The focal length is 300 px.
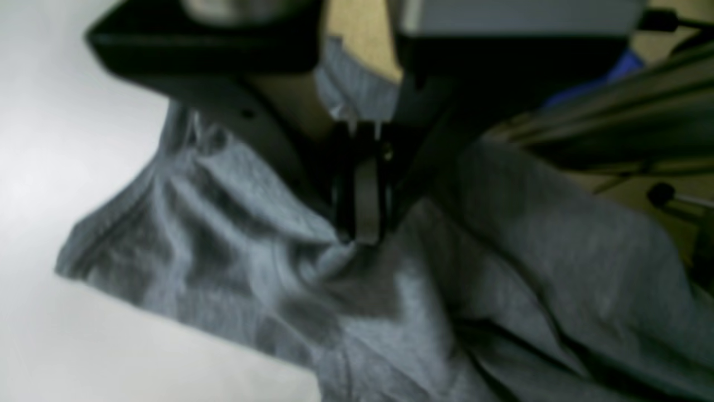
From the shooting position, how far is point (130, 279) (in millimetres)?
210

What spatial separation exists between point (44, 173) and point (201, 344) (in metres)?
0.171

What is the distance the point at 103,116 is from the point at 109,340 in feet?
0.542

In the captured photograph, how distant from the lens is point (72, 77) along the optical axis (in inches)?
8.71

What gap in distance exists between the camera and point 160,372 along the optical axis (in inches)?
8.90

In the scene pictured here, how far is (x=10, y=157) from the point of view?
0.716 ft

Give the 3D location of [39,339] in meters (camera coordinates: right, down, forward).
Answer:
(-0.239, 0.104, 0.220)

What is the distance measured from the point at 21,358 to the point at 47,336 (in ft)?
0.109

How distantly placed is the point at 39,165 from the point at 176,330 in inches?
6.25

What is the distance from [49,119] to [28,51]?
58 mm

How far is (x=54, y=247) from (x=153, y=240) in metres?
0.082

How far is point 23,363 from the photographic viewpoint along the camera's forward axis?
21.9 cm

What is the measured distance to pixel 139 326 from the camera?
0.738 feet

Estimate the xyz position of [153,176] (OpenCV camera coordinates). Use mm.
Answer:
(-146, -18, 219)

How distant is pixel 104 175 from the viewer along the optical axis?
0.223 meters

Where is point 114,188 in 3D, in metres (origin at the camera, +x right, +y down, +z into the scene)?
(-0.177, -0.010, 0.223)

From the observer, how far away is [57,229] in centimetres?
22.1

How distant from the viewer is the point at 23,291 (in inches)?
8.62
